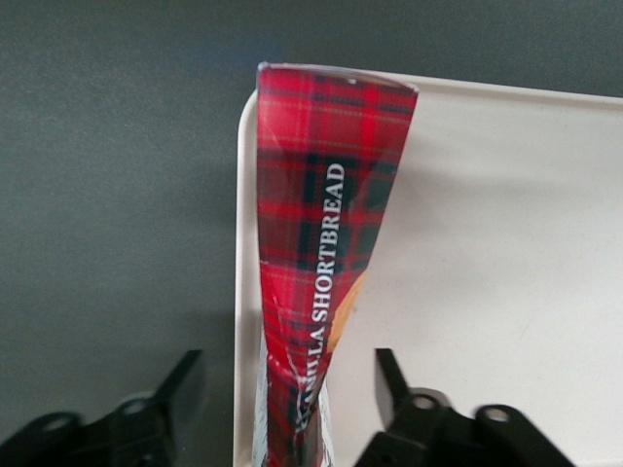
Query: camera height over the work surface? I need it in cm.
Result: 20.2
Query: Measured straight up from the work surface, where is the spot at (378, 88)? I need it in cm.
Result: 11.3
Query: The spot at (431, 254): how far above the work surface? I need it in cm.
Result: 0.0
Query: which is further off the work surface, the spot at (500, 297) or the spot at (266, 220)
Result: spot at (266, 220)
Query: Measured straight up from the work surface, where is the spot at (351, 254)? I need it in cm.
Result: 11.3
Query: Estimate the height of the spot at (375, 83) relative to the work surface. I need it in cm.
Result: 11.3
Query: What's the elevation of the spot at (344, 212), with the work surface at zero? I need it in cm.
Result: 11.4
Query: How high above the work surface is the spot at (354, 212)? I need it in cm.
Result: 11.4
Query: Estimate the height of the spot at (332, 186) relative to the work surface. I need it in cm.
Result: 11.5
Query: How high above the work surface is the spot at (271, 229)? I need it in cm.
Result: 11.0
